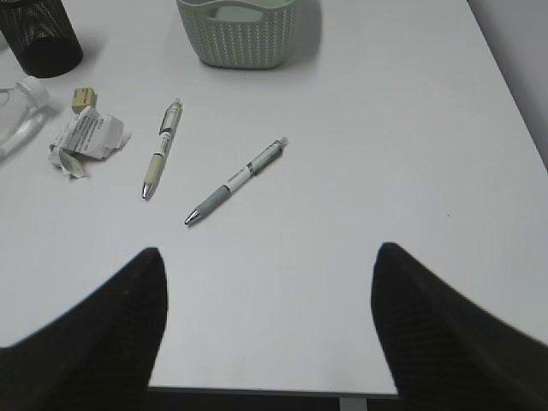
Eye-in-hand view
Question: How far away does the surface at (503, 171) sit from the point where this was shot? Use cm.
Answer: 42 centimetres

Question: What's the z-distance of the surface at (424, 196) from the camera? Use cm.
Answer: 41 centimetres

Question: Which is closest to the camera between the surface at (522, 95) and the surface at (130, 207)?
Answer: the surface at (130, 207)

Question: Estimate, in the real 3D scene, the distance from the surface at (522, 95) to the surface at (117, 260). Use cm.
Answer: 49 centimetres

Question: Quick check: how far is the surface at (130, 207) from the surface at (288, 179)? Use cm.
Answer: 16 centimetres

Question: Quick one: depth of the surface at (288, 179)? Use cm.
Answer: 42 centimetres

Question: I want to know how far the surface at (424, 196) is from the surface at (503, 171). Use cm.
Answer: 9 centimetres

Question: Determine whether the surface at (259, 235) is positioned at a distance of less than 70 centimetres from the camera.
Answer: yes

